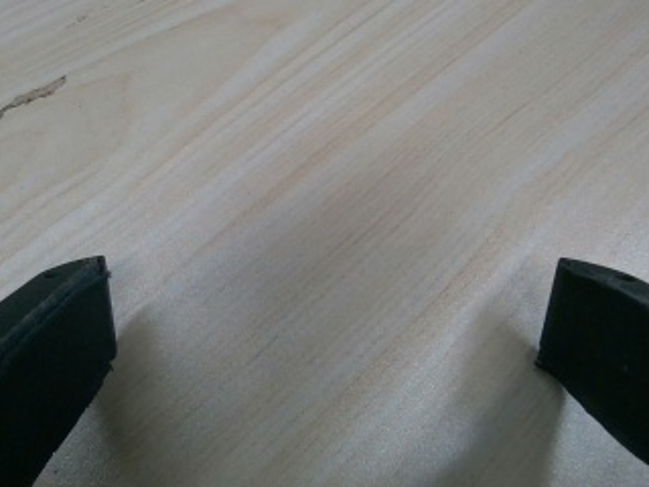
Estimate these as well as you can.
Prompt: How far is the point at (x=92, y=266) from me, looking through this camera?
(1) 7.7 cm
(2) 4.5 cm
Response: (1)

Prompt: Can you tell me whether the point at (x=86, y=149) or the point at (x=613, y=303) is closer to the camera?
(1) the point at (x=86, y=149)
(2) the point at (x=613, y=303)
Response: (2)

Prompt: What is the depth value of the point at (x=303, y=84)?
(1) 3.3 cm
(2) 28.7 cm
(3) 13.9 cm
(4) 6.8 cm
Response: (3)

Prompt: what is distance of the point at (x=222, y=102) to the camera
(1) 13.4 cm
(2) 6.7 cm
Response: (1)

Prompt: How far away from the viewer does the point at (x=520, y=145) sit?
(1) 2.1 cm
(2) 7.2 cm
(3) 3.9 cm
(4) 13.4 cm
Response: (4)

